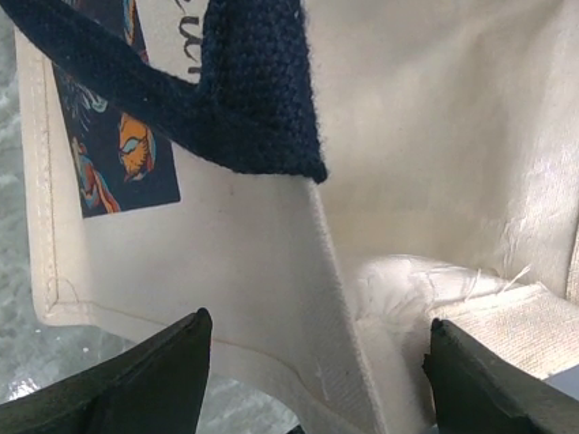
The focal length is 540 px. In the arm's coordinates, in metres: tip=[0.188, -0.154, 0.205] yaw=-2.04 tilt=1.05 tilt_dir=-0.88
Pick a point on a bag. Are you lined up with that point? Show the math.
Bag: pixel (482, 94)
Where the gripper would land, going straight down: (137, 302)
Error right in the picture ≈ 0.109 m
Error up in the picture ≈ 0.100 m
Picture right, in the arm's axes = (cos(yaw), sin(yaw)) = (cos(-2.04), sin(-2.04)) = (-0.452, -0.892)
Picture up, in the arm's axes = (-sin(yaw), cos(yaw)) = (0.892, -0.452)
Move = error right × picture right + error up × picture up = 0.109 × (-0.452, -0.892) + 0.100 × (0.892, -0.452) = (0.040, -0.142) m
New position = tip + move = (0.188, -0.154) + (0.040, -0.142) = (0.228, -0.296) m
Distance to move = √(0.040² + (-0.142)²) = 0.148 m
Lined up (within 0.02 m)? 0.148 ≥ 0.02, so no
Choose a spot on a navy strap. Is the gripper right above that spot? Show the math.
Navy strap: pixel (247, 119)
Where the gripper would land, going straight down: (137, 302)
Error right in the picture ≈ -0.046 m, ignoring height (the point only appears right of the landing spot because of the viewpoint)
Error up in the picture ≈ 0.038 m
Picture right, in the arm's axes = (cos(yaw), sin(yaw)) = (cos(-2.04), sin(-2.04)) = (-0.452, -0.892)
Picture up, in the arm's axes = (-sin(yaw), cos(yaw)) = (0.892, -0.452)
Move = error right × picture right + error up × picture up = -0.046 × (-0.452, -0.892) + 0.038 × (0.892, -0.452) = (0.055, 0.024) m
New position = tip + move = (0.188, -0.154) + (0.055, 0.024) = (0.243, -0.130) m
Distance to move = √(0.055² + 0.024²) = 0.060 m
Lined up (within 0.02 m)? 0.060 ≥ 0.02, so no
